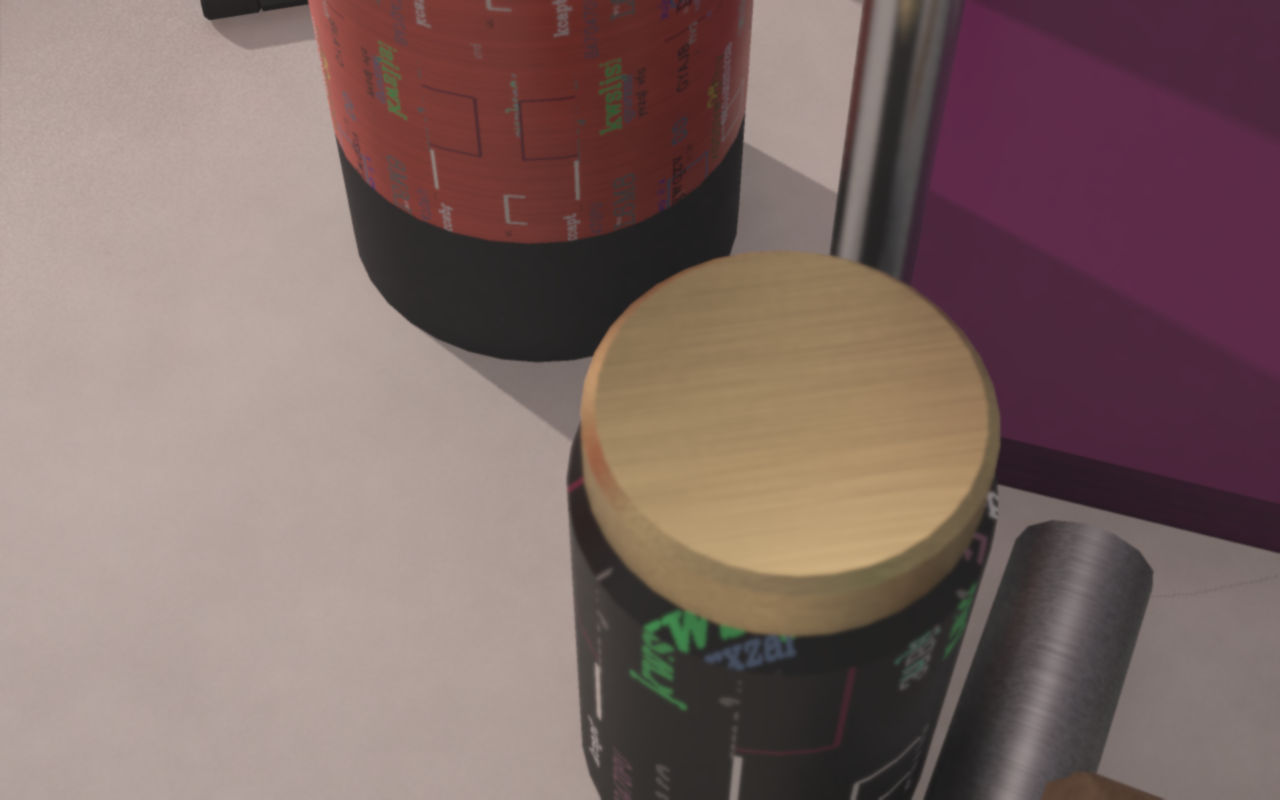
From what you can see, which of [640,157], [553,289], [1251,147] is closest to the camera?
[640,157]

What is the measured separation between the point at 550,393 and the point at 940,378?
0.477ft

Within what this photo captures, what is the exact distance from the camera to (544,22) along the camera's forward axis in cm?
31.8

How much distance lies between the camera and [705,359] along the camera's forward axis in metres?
0.264

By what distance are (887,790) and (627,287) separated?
0.125 metres

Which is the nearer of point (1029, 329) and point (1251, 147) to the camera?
point (1029, 329)

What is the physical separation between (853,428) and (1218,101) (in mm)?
204

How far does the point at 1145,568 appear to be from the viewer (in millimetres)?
345

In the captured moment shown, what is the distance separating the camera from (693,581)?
24.8 centimetres

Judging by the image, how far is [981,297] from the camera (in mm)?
387

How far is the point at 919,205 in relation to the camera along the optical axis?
315mm

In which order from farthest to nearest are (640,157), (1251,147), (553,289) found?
(1251,147)
(553,289)
(640,157)

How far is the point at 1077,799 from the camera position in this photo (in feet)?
1.032

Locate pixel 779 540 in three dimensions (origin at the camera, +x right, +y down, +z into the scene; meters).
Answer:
(0.019, 0.019, 0.247)

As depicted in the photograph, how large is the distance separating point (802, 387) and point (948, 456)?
0.023 metres

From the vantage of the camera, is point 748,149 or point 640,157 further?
point 748,149

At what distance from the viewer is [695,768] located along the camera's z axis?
290mm

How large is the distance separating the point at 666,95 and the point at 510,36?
3.7 cm

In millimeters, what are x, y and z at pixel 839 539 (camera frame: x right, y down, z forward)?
(27, 19, 247)

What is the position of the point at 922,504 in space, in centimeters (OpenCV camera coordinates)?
(3.8, 1.4, 25.0)

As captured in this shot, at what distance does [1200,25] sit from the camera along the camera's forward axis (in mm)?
434
